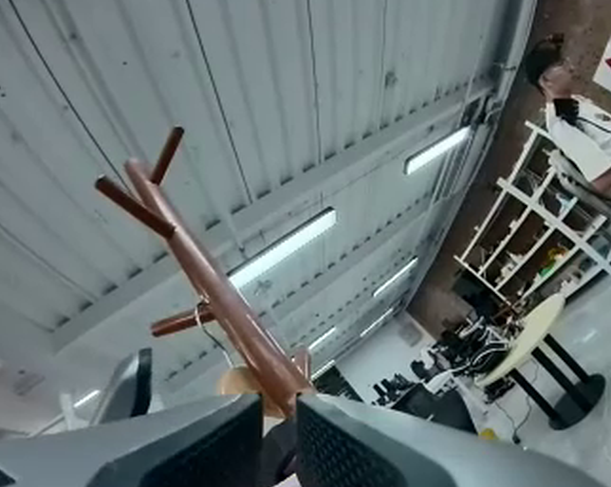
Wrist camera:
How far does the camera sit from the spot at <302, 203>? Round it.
Roughly 259 centimetres.
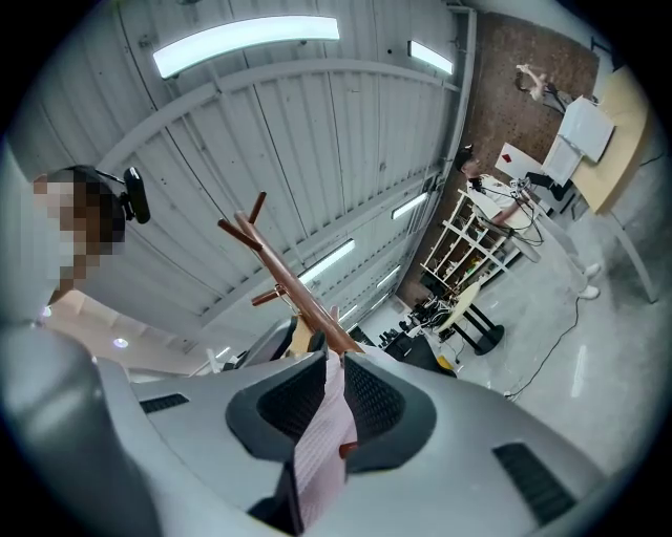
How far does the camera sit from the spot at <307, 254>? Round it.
Roughly 218 centimetres.
